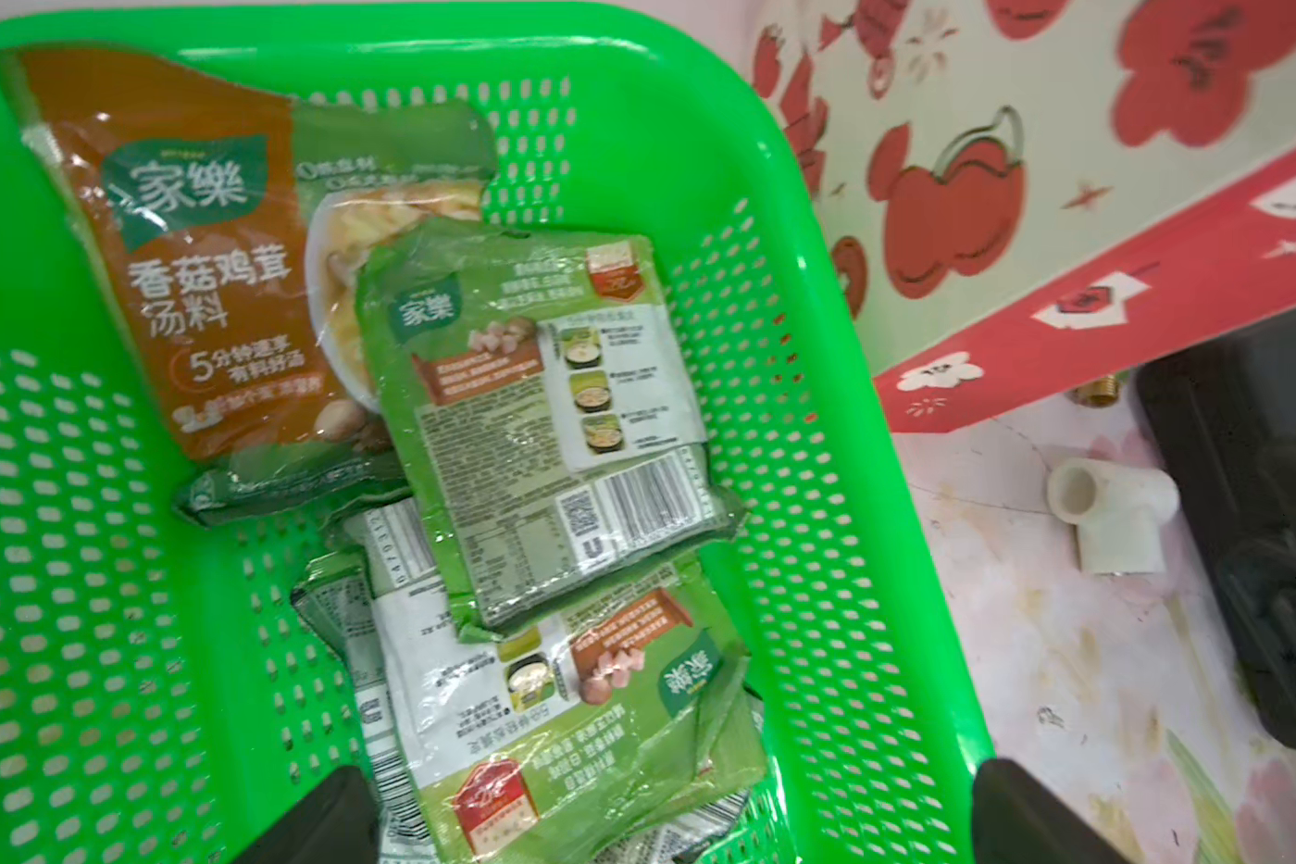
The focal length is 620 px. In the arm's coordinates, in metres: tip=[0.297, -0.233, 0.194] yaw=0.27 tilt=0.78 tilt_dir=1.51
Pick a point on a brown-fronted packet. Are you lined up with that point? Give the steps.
Brown-fronted packet: at (182, 258)
Going straight down, the gripper lands at: (554, 696)
Gap right in the picture ≈ -0.125 m
Gap up in the picture ≈ 0.127 m
Picture right, in the arm's axes = (cos(yaw), sin(yaw)) = (cos(0.27), sin(0.27)) = (0.964, 0.267)
Picture up, in the arm's axes = (-sin(yaw), cos(yaw)) = (-0.267, 0.964)
Move = gap right × picture right + gap up × picture up = -0.125 × (0.964, 0.267) + 0.127 × (-0.267, 0.964) = (-0.154, 0.089) m
Goal = tip + move = (0.297, -0.233) + (-0.154, 0.089) = (0.143, -0.144) m
Length of the move = √((-0.154)² + 0.089²) = 0.178 m
Lined up (within 0.02 m)? 0.178 ≥ 0.02, so no
